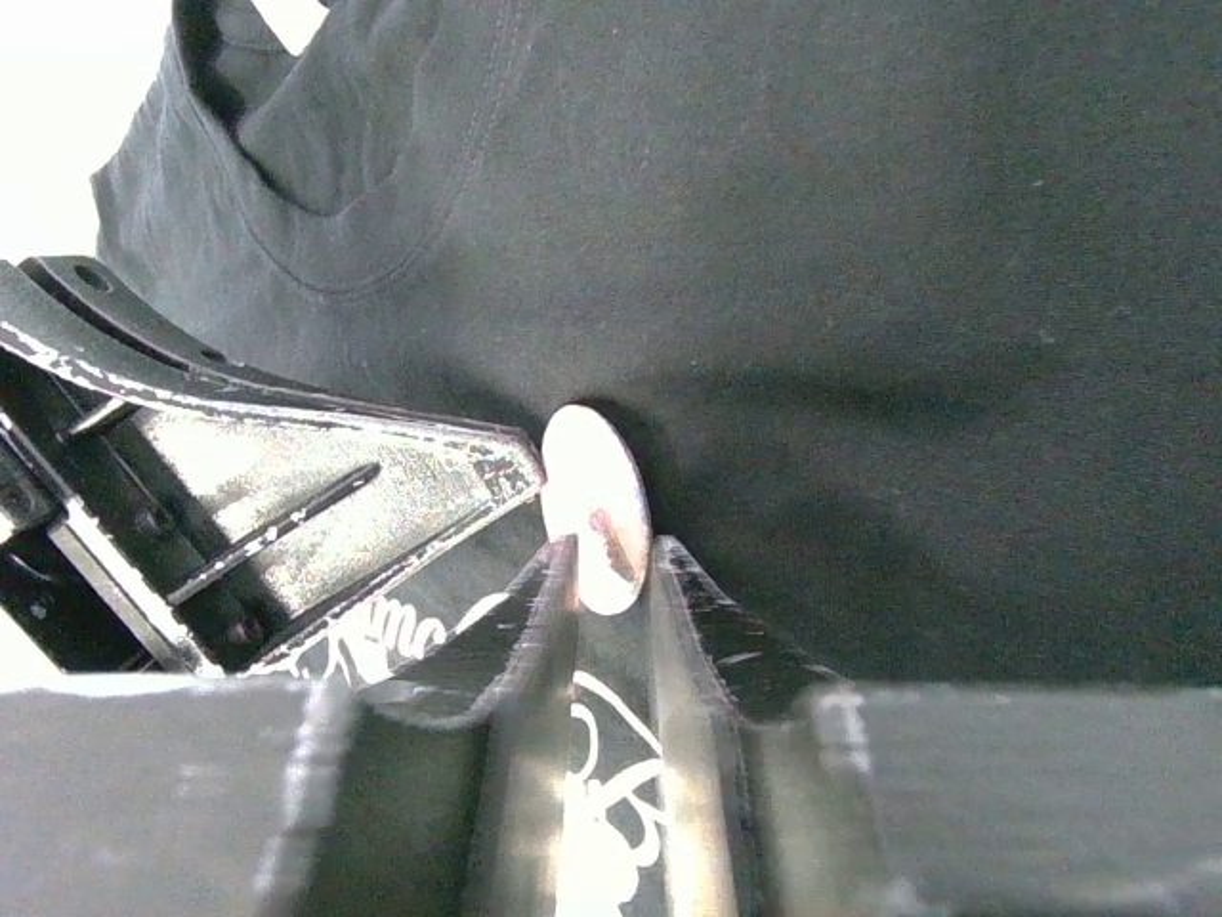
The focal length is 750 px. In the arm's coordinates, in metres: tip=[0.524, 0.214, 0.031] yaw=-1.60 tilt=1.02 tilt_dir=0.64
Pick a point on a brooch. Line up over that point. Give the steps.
Brooch: at (587, 499)
Spot straight below the gripper: (613, 548)
Gap right in the image: about -0.004 m
Gap up in the image: about 0.010 m
Image right, in the arm's axes = (cos(yaw), sin(yaw)) = (cos(-1.60), sin(-1.60)) = (-0.029, -1.000)
Image up, in the arm's axes = (-sin(yaw), cos(yaw)) = (1.000, -0.029)
Move = gap right * image right + gap up * image up = -0.004 * (-0.029, -1.000) + 0.010 * (1.000, -0.029) = (0.010, 0.004) m
New position = tip + move = (0.524, 0.214) + (0.010, 0.004) = (0.534, 0.218) m
Length of the move = sqrt(0.010^2 + 0.004^2) = 0.011 m
Lined up to begin with (within 0.02 m)? 0.011 < 0.02, so yes
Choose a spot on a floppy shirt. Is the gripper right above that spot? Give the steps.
Floppy shirt: at (915, 287)
Spot straight below the gripper: (613, 548)
Gap right in the image: about 0.064 m
Gap up in the image: about 0.047 m
Image right, in the arm's axes = (cos(yaw), sin(yaw)) = (cos(-1.60), sin(-1.60)) = (-0.029, -1.000)
Image up, in the arm's axes = (-sin(yaw), cos(yaw)) = (1.000, -0.029)
Move = gap right * image right + gap up * image up = 0.064 * (-0.029, -1.000) + 0.047 * (1.000, -0.029) = (0.045, -0.065) m
New position = tip + move = (0.524, 0.214) + (0.045, -0.065) = (0.569, 0.149) m
Length of the move = sqrt(0.045^2 + (-0.065)^2) = 0.079 m
Lined up (within 0.02 m)? 0.079 >= 0.02, so no
